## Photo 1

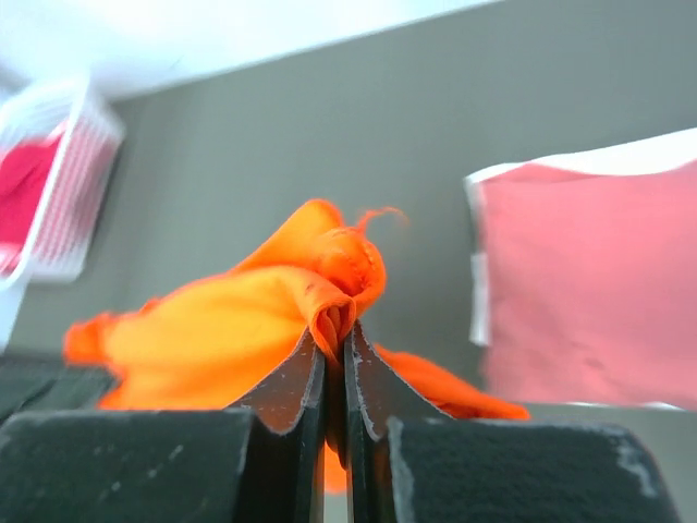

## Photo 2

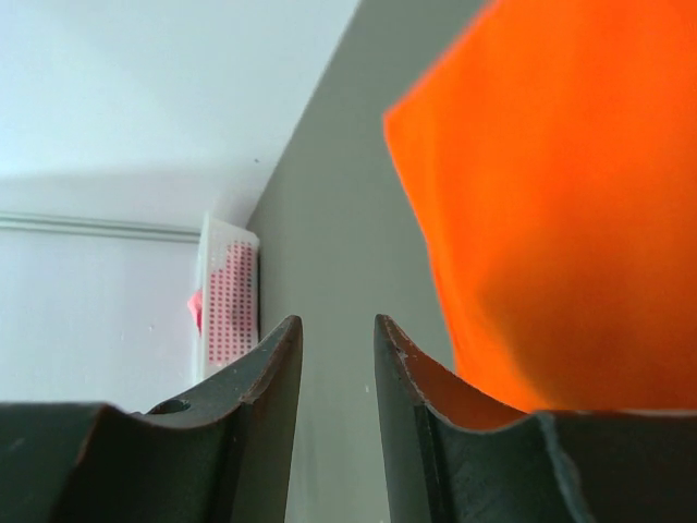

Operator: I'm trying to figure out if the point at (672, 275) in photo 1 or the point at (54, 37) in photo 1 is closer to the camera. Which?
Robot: the point at (672, 275) in photo 1
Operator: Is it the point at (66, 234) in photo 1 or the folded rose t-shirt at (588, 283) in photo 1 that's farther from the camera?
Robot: the point at (66, 234) in photo 1
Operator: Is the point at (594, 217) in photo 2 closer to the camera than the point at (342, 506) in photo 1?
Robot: yes
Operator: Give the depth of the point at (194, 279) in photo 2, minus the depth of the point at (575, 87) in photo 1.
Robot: 56.8 centimeters
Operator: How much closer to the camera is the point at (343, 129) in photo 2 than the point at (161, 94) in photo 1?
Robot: 25.6 centimeters
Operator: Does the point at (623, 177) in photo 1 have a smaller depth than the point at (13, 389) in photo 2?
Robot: yes
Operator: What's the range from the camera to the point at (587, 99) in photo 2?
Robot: 13.1 centimeters
